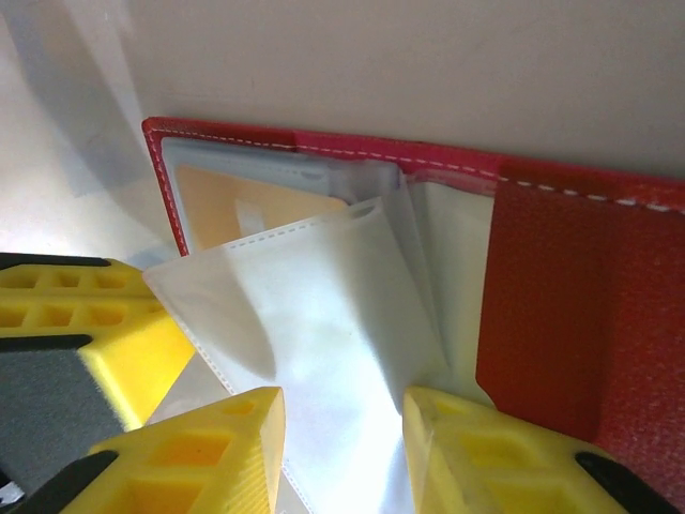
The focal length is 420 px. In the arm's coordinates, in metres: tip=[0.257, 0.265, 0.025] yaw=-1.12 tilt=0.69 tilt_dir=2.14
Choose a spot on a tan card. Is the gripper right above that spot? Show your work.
Tan card: pixel (227, 208)
Where the gripper would land: (346, 407)
Gap right in the picture: about -0.040 m
Gap up in the picture: about 0.036 m
Picture right, in the arm's axes = (cos(yaw), sin(yaw)) = (cos(-1.12), sin(-1.12)) = (0.436, -0.900)
Picture up, in the arm's axes = (-sin(yaw), cos(yaw)) = (0.900, 0.436)
Move = gap right * picture right + gap up * picture up = -0.040 * (0.436, -0.900) + 0.036 * (0.900, 0.436) = (0.015, 0.052) m
New position = tip + move = (0.257, 0.265) + (0.015, 0.052) = (0.272, 0.317) m
Length of the move = sqrt(0.015^2 + 0.052^2) = 0.054 m
Lined up (within 0.02 m)? 0.054 >= 0.02, so no
